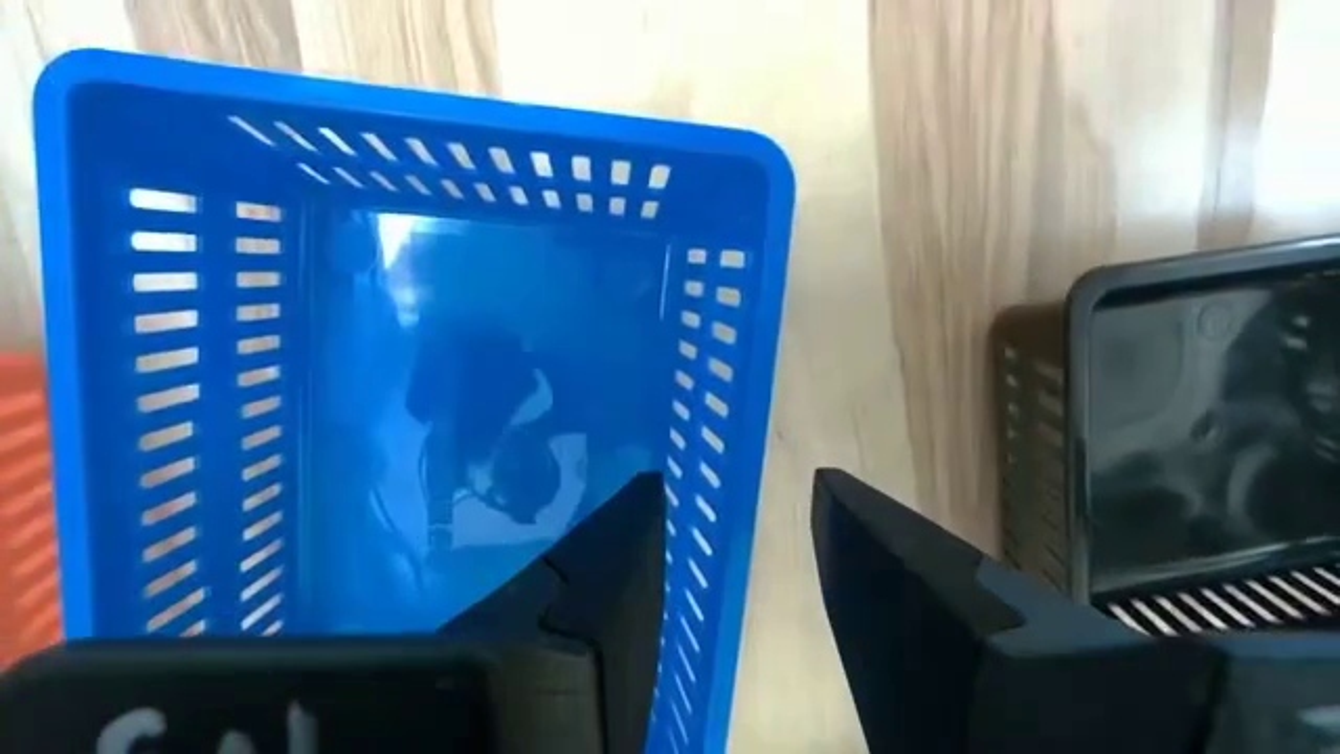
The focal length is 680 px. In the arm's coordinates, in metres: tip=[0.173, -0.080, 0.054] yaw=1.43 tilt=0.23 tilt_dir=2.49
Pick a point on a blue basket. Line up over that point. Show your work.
Blue basket: at (415, 300)
Spot straight below the gripper: (731, 489)
Gap right in the picture ≈ -0.066 m
Gap up in the picture ≈ 0.031 m
Picture right, in the arm's axes = (cos(yaw), sin(yaw)) = (cos(1.43), sin(1.43)) = (0.140, 0.990)
Picture up, in the arm's axes = (-sin(yaw), cos(yaw)) = (-0.990, 0.140)
Move = gap right × picture right + gap up × picture up = -0.066 × (0.140, 0.990) + 0.031 × (-0.990, 0.140) = (-0.040, -0.061) m
New position = tip + move = (0.173, -0.080) + (-0.040, -0.061) = (0.133, -0.141) m
Distance to move = √((-0.040)² + (-0.061)²) = 0.073 m
Lined up to begin with (within 0.02 m)? 0.073 ≥ 0.02, so no
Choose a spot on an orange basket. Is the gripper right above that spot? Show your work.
Orange basket: at (30, 474)
Spot straight below the gripper: (731, 489)
Gap right in the picture ≈ -0.151 m
Gap up in the picture ≈ -0.007 m, after correcting for the viewing angle (in raw pixels, the point is above the landing spot)
Picture right, in the arm's axes = (cos(yaw), sin(yaw)) = (cos(1.43), sin(1.43)) = (0.140, 0.990)
Picture up, in the arm's axes = (-sin(yaw), cos(yaw)) = (-0.990, 0.140)
Move = gap right × picture right + gap up × picture up = -0.151 × (0.140, 0.990) + (-0.007) × (-0.990, 0.140) = (-0.014, -0.150) m
New position = tip + move = (0.173, -0.080) + (-0.014, -0.150) = (0.159, -0.230) m
Distance to move = √((-0.014)² + (-0.150)²) = 0.151 m
Lined up (within 0.02 m)? 0.151 ≥ 0.02, so no
